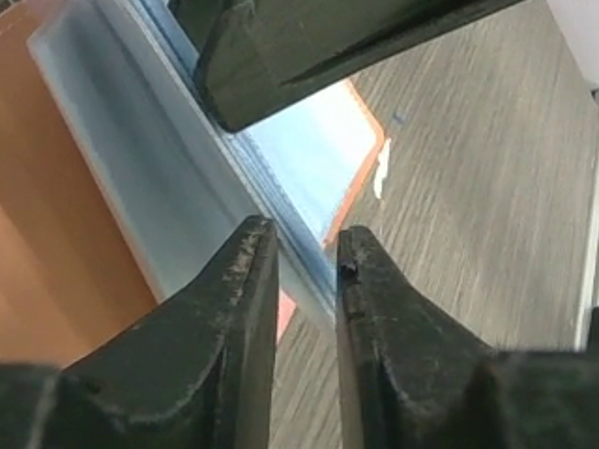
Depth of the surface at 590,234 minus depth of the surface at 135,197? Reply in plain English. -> The surface at 590,234 is 298 mm farther back.
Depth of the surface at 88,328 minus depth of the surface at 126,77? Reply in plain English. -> The surface at 88,328 is 23 mm farther back.
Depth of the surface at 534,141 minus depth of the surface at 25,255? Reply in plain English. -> The surface at 534,141 is 259 mm farther back.
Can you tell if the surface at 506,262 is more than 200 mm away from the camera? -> yes
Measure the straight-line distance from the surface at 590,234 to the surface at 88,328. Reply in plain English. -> approx 355 mm
